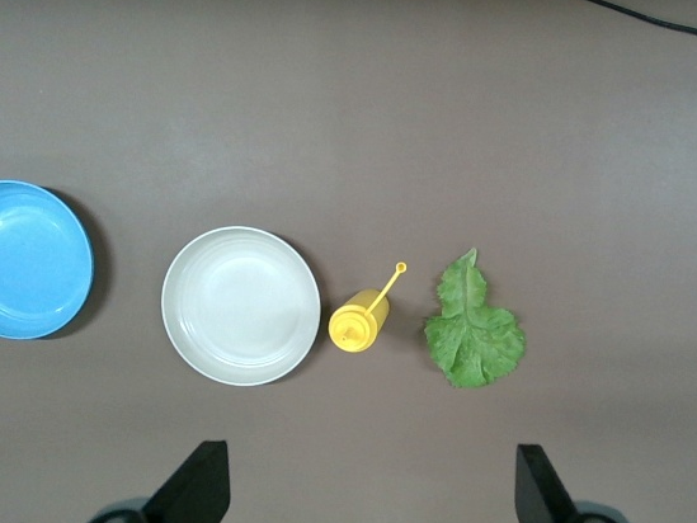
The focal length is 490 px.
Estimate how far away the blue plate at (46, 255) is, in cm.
62.0
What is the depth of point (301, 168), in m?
0.60
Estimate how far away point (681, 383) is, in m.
0.61
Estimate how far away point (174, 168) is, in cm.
61.1
